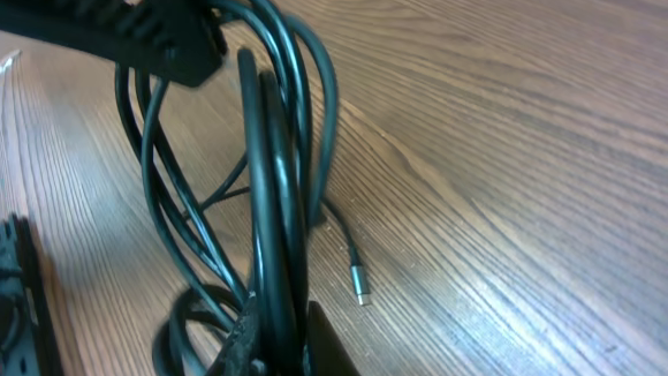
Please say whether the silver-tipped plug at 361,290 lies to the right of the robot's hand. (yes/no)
Yes.

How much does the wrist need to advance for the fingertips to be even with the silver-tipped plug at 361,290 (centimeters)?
Approximately 14.7cm.

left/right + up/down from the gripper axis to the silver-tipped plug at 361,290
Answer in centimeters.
4.7cm to the right, then 11.7cm down.

